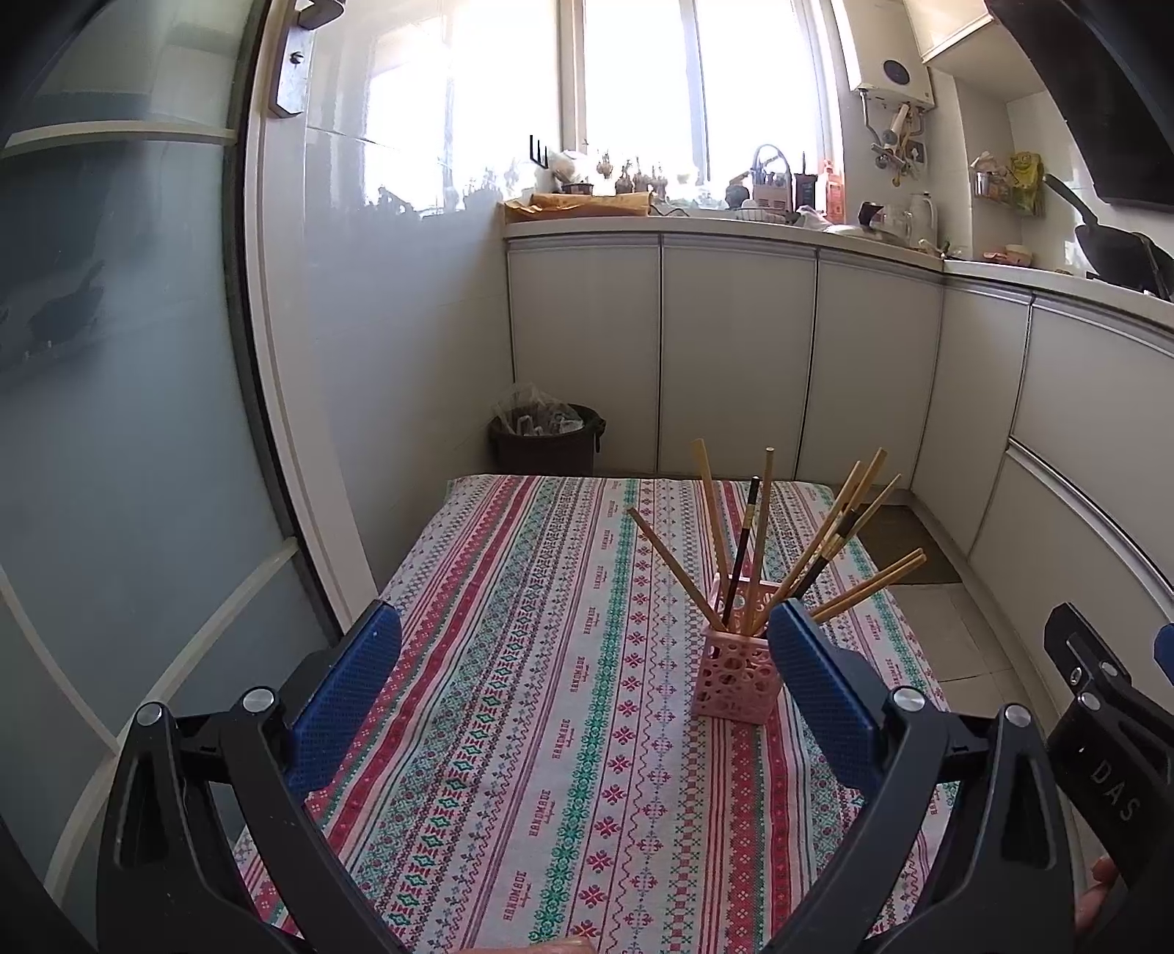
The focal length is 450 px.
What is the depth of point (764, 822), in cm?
23.8
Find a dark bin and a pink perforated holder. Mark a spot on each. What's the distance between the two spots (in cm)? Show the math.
Dark bin: at (560, 455), depth ≈ 101.1 cm
Pink perforated holder: at (739, 687), depth ≈ 31.2 cm
Gap across the image ≈ 28.1 cm
Depth gap = 101.1 - 31.2 = 69.9 cm
Straight-line distance = √(gap across the image² + depth gap²) = √(28.1² + 69.9²) = 75.3 cm
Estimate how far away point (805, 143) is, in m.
1.24
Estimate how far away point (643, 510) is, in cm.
63.4
